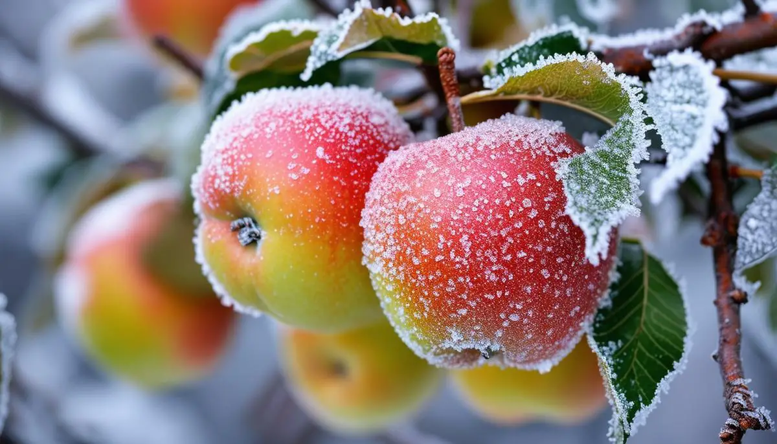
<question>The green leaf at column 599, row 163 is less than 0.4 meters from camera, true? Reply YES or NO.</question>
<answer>YES</answer>
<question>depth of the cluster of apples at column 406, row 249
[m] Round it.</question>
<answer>0.27 meters</answer>
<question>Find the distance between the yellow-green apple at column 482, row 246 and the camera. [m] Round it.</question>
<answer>0.27 meters</answer>
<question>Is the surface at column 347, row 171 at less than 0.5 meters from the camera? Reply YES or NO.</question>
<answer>YES</answer>
